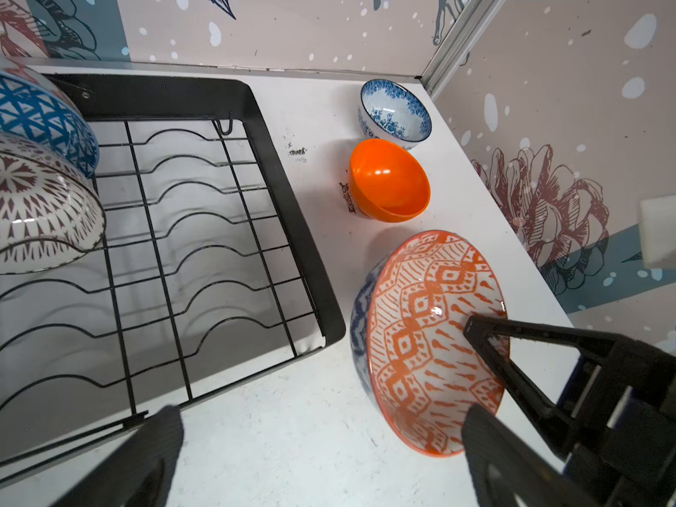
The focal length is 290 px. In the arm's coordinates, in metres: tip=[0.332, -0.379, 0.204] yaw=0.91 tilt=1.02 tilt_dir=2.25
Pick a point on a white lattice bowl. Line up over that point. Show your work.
White lattice bowl: at (5, 208)
Where the gripper would land: (244, 422)
Offset right in the image ≈ -0.207 m
Offset up in the image ≈ 0.139 m
Image right, in the arm's axes = (cos(yaw), sin(yaw)) = (cos(0.91), sin(0.91)) = (0.614, 0.790)
Image up, in the arm's axes = (-sin(yaw), cos(yaw)) = (-0.790, 0.614)
Move = offset right · image right + offset up · image up = -0.207 · (0.614, 0.790) + 0.139 · (-0.790, 0.614) = (-0.237, -0.078) m
New position = tip + move = (0.332, -0.379) + (-0.237, -0.078) = (0.095, -0.457) m
Distance to move = √((-0.237)² + (-0.078)²) = 0.250 m
Lined up already (within 0.02 m)? 0.250 ≥ 0.02, so no
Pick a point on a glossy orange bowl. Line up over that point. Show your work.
Glossy orange bowl: at (389, 185)
Where the gripper would land: (244, 422)
Offset right in the image ≈ 0.158 m
Offset up in the image ≈ 0.265 m
Image right, in the arm's axes = (cos(yaw), sin(yaw)) = (cos(0.91), sin(0.91)) = (0.614, 0.790)
Image up, in the arm's axes = (-sin(yaw), cos(yaw)) = (-0.790, 0.614)
Move = offset right · image right + offset up · image up = 0.158 · (0.614, 0.790) + 0.265 · (-0.790, 0.614) = (-0.112, 0.288) m
New position = tip + move = (0.332, -0.379) + (-0.112, 0.288) = (0.220, -0.091) m
Distance to move = √((-0.112)² + 0.288²) = 0.309 m
Lined up already (within 0.02 m)? 0.309 ≥ 0.02, so no
